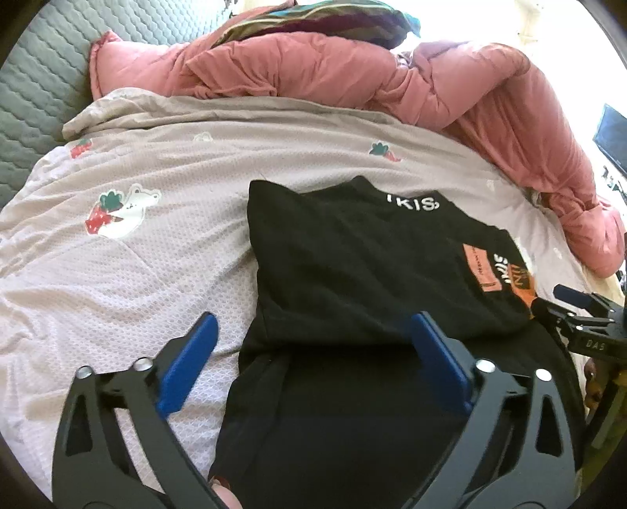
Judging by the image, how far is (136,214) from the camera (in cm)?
20.7

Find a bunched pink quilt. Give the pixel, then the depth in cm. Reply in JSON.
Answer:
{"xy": [471, 90], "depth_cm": 36.3}

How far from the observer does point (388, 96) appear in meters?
0.428

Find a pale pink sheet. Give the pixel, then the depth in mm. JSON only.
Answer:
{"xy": [129, 281], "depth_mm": 158}

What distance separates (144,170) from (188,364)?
0.287 m

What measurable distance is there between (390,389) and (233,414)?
98 millimetres

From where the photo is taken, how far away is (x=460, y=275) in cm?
21.4

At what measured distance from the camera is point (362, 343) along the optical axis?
0.145 m

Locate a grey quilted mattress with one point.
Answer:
(35, 86)

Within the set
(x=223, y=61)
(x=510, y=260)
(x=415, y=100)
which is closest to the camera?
(x=510, y=260)

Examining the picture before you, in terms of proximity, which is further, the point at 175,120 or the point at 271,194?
the point at 175,120

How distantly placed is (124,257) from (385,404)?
0.785ft

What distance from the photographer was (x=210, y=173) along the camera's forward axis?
0.869ft

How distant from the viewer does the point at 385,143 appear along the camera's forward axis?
1.361ft

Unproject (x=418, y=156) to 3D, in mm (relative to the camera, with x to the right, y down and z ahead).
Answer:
(212, -189, 426)

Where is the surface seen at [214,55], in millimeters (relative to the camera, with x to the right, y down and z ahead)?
(-191, -378, 327)

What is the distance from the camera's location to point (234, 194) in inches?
9.81

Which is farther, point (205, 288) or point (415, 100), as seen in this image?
point (415, 100)

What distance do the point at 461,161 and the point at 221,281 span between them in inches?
21.69

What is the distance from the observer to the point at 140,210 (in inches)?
8.33
